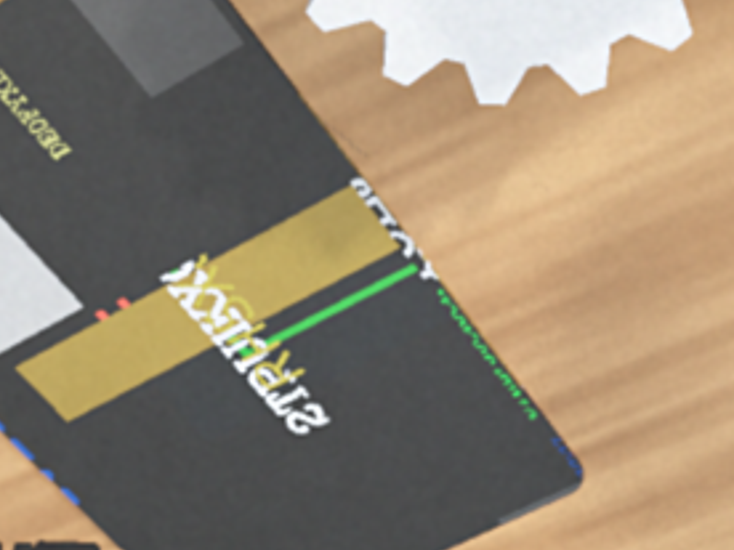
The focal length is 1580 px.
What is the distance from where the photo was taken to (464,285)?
17.3 cm

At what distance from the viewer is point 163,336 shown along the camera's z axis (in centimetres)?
17.7

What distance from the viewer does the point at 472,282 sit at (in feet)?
0.567

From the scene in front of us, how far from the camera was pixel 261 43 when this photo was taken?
0.156 metres

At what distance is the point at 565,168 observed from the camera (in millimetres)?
164

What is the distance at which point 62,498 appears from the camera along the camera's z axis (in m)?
0.192
